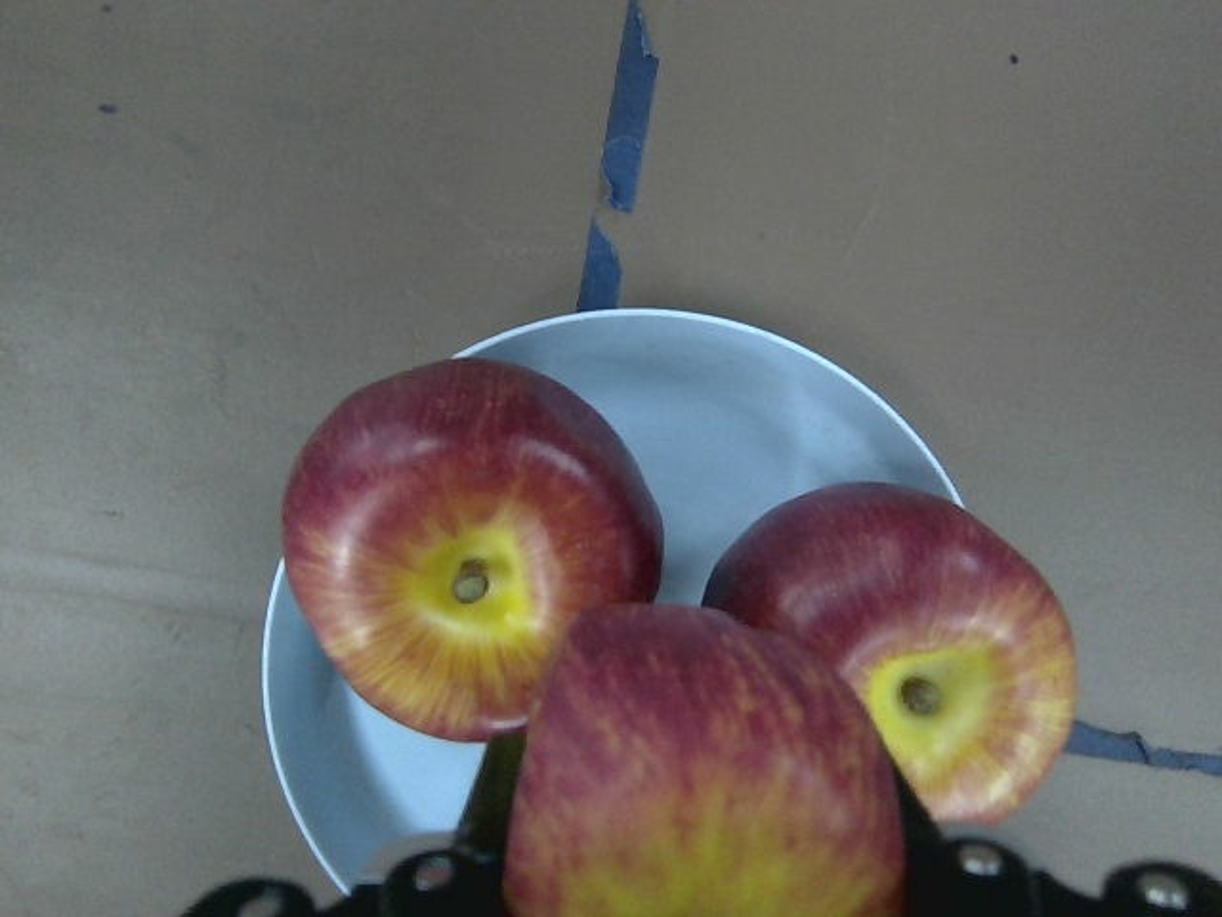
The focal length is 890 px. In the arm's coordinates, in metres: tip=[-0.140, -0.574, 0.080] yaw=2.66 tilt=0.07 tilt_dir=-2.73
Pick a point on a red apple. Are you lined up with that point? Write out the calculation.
Red apple: at (944, 629)
Spot straight below the gripper: (646, 653)
Gap right in the image ≈ 0.052 m
Gap up in the image ≈ 0.023 m
Image right, in the arm's axes = (cos(yaw), sin(yaw)) = (cos(2.66), sin(2.66)) = (-0.886, 0.463)
Image up, in the arm's axes = (-sin(yaw), cos(yaw)) = (-0.463, -0.886)
Move = gap right × image right + gap up × image up = 0.052 × (-0.886, 0.463) + 0.023 × (-0.463, -0.886) = (-0.057, 0.004) m
Goal = tip + move = (-0.140, -0.574) + (-0.057, 0.004) = (-0.197, -0.570) m
Length of the move = √((-0.057)² + 0.004²) = 0.057 m
Lined up (within 0.02 m)? 0.057 ≥ 0.02, so no
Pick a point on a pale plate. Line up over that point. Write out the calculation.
Pale plate: at (736, 419)
Spot straight below the gripper: (646, 653)
Gap right in the image ≈ 0.024 m
Gap up in the image ≈ 0.064 m
Image right, in the arm's axes = (cos(yaw), sin(yaw)) = (cos(2.66), sin(2.66)) = (-0.886, 0.463)
Image up, in the arm's axes = (-sin(yaw), cos(yaw)) = (-0.463, -0.886)
Move = gap right × image right + gap up × image up = 0.024 × (-0.886, 0.463) + 0.064 × (-0.463, -0.886) = (-0.051, -0.046) m
Goal = tip + move = (-0.140, -0.574) + (-0.051, -0.046) = (-0.191, -0.620) m
Length of the move = √((-0.051)² + (-0.046)²) = 0.069 m
Lined up before the move (within 0.02 m)? 0.069 ≥ 0.02, so no
